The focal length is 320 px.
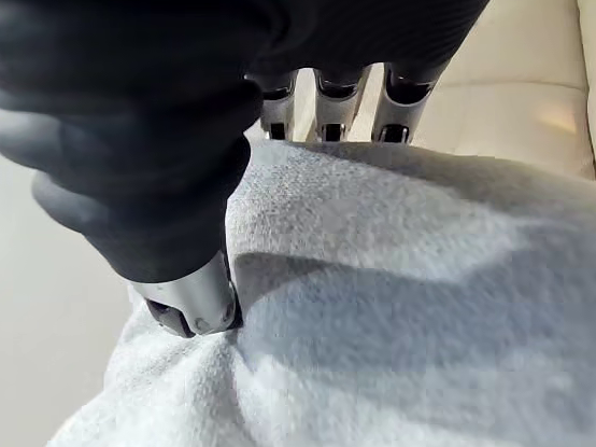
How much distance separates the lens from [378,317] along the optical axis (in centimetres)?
8.5

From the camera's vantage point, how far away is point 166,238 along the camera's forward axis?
0.212 feet

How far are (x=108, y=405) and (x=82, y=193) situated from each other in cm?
8.1

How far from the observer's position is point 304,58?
70mm

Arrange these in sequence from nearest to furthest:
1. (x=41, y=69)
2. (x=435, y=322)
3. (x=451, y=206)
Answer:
(x=41, y=69) < (x=435, y=322) < (x=451, y=206)

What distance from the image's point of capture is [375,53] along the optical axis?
7.0 centimetres

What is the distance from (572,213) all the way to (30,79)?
0.13 meters

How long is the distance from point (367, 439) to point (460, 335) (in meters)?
0.03

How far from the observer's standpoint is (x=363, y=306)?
0.09m

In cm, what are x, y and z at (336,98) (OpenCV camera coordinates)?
(1.3, -4.4, 11.5)

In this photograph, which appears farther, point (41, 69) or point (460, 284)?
point (460, 284)

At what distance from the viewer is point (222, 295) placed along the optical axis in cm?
8.4

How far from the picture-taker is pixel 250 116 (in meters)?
0.06

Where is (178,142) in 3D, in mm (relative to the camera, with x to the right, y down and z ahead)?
(-20, -13, 52)

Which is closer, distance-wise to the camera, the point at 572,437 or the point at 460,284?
the point at 572,437

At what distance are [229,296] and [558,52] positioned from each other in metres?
0.65

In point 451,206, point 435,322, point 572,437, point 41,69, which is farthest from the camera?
point 451,206

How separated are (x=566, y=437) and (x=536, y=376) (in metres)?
0.01

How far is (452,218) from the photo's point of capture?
0.339 ft

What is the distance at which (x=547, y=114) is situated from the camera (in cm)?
49.1

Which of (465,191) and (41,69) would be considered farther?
(465,191)

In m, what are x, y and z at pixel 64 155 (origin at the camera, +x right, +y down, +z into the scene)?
(-0.037, -0.011, 0.050)
